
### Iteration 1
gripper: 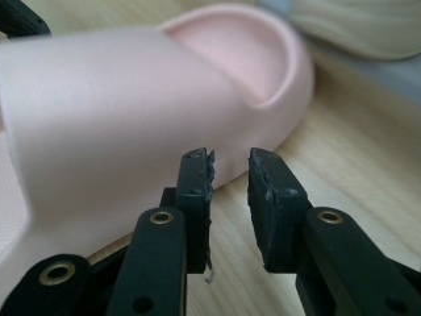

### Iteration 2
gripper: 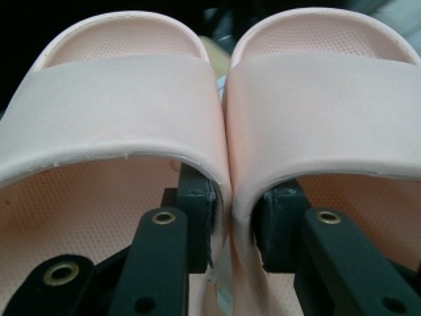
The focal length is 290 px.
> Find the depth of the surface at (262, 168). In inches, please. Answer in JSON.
{"value_in": 3}
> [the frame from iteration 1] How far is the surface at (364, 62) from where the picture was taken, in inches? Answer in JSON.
{"value_in": 6}
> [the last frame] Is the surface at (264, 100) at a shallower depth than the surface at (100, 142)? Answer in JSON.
{"value": false}
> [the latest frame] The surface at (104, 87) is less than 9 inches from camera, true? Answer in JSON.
{"value": true}
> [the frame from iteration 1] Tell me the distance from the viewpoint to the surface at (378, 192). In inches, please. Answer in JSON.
{"value_in": 5}
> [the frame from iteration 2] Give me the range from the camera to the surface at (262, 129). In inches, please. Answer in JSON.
{"value_in": 4}
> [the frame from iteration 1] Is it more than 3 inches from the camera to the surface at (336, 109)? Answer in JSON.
{"value": true}
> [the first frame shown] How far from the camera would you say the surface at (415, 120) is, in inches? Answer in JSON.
{"value_in": 6}
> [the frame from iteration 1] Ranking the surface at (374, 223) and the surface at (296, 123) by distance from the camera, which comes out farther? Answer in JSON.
{"value": "surface at (296, 123)"}
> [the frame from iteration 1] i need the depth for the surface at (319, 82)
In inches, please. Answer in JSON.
{"value_in": 7}
